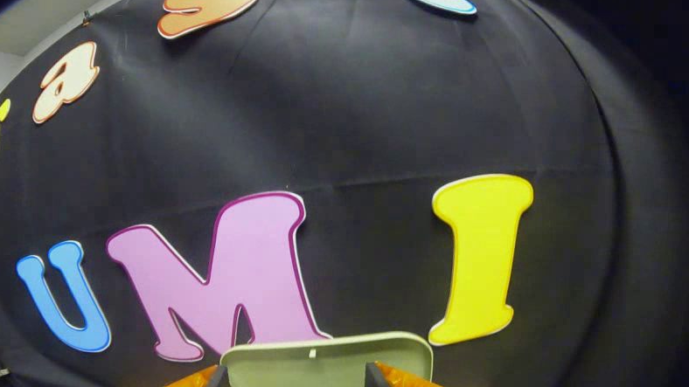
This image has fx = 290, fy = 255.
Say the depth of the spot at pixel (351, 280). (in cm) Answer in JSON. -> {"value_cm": 36}
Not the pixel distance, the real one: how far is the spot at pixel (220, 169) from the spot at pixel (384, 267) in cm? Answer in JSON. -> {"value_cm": 26}
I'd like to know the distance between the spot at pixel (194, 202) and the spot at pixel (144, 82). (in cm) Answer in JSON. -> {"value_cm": 26}
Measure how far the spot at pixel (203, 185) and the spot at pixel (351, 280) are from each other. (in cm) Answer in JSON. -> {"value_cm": 25}
